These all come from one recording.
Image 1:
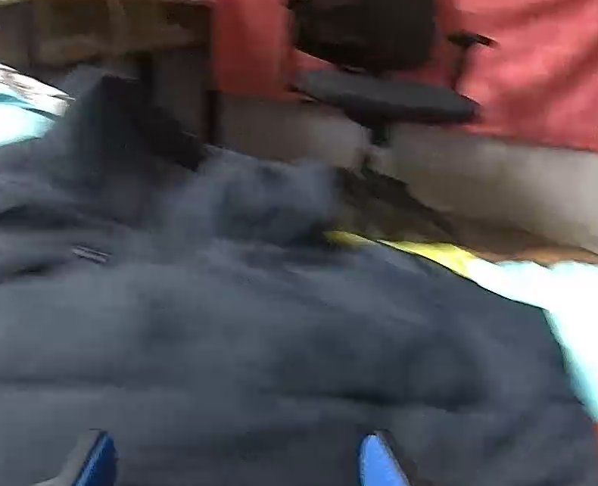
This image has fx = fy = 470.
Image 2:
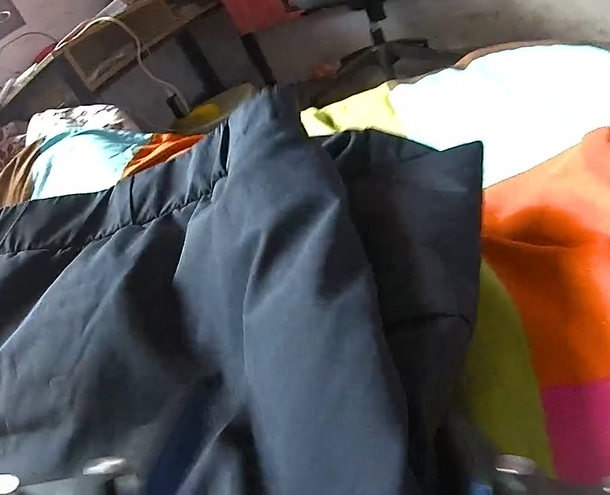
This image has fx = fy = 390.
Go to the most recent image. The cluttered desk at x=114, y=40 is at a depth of 0.9 m.
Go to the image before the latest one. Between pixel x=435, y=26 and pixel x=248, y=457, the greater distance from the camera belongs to pixel x=435, y=26.
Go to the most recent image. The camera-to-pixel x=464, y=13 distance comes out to 1.4 m.
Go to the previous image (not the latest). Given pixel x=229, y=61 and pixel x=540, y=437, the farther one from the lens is pixel x=229, y=61.
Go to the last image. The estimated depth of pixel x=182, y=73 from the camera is 1.7 m.
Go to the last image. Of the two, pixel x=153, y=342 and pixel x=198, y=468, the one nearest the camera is pixel x=198, y=468.
